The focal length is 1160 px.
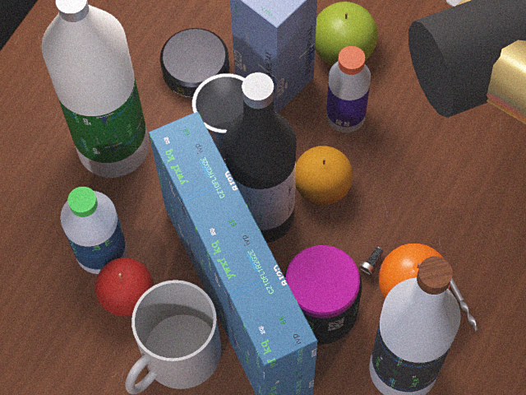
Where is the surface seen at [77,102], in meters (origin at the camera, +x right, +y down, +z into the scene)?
(-0.197, -0.101, 1.239)

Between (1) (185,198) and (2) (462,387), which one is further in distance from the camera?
(2) (462,387)

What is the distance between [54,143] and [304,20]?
350 mm

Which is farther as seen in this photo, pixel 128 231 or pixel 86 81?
pixel 128 231

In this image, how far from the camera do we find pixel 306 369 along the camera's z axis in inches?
46.54

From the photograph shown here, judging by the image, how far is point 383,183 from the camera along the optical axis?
4.580 feet

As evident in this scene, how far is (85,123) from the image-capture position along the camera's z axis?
1.28 metres

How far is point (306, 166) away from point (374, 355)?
0.781 ft

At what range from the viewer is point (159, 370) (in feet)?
4.08

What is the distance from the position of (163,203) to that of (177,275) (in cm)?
9.3

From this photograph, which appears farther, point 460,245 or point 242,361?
point 460,245

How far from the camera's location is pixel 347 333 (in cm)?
131.2

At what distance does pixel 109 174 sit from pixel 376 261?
1.097 ft

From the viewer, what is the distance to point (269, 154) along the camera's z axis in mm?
1181

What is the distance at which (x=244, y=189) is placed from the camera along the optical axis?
124.0cm

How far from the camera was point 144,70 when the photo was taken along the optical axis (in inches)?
57.72

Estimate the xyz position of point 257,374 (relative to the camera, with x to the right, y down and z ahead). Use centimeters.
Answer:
(-0.5, 18.1, 118.7)

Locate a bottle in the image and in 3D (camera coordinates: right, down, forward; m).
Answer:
(263, 158), at (0.000, -0.040, 1.183)
